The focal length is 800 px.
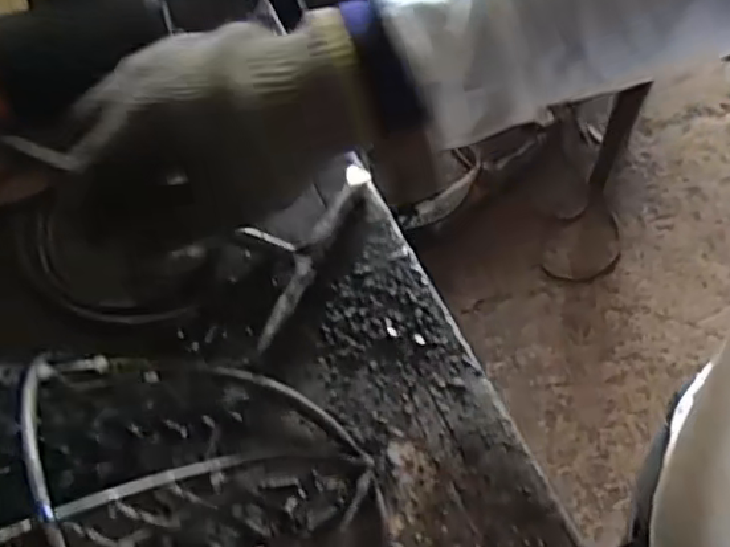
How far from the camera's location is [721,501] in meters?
0.289

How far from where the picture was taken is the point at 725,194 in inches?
58.99

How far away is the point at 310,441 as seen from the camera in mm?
412

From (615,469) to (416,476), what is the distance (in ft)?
3.141

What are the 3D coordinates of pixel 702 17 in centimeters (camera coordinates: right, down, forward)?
(15.0, -11.2, 34.9)

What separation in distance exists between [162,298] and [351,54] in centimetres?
18.9

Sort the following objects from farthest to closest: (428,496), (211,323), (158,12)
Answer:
(158,12) → (211,323) → (428,496)

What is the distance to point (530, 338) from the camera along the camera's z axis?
1376 mm

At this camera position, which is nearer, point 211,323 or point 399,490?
point 399,490

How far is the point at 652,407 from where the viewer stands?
4.241 ft

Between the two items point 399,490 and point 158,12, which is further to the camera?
point 158,12

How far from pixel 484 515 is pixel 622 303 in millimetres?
1094

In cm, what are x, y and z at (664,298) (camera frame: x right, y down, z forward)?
(54.0, 4.7, 138.8)

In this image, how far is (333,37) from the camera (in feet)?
1.211

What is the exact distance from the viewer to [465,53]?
0.361 m

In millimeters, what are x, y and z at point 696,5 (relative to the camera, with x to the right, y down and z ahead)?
(146, -116, 346)

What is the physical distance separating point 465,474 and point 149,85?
23.2 centimetres

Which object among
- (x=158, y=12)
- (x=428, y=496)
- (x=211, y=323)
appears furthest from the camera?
(x=158, y=12)

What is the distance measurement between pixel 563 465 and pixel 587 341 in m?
0.236

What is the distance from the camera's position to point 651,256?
144.2 centimetres

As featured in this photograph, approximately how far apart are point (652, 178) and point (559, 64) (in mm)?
1214

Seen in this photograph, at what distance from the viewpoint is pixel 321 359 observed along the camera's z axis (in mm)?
438
